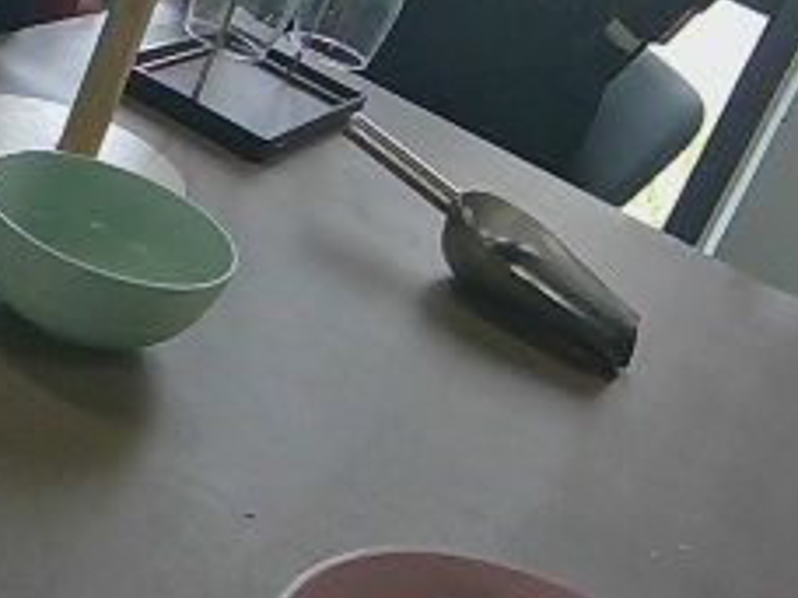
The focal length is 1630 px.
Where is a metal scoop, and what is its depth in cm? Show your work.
Pixel: (505, 253)
Opposite edges: (347, 130), (629, 355)
Apparent span = sqrt((629 - 347)^2 + (355 - 130)^2) = 361 px
True span ≈ 23.4 cm
Depth = focal length * true span / apparent span = 1630 * 23.4 / 361 = 105.7 cm
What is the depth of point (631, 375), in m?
1.020
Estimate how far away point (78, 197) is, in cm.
84.5
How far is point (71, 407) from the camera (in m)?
0.731
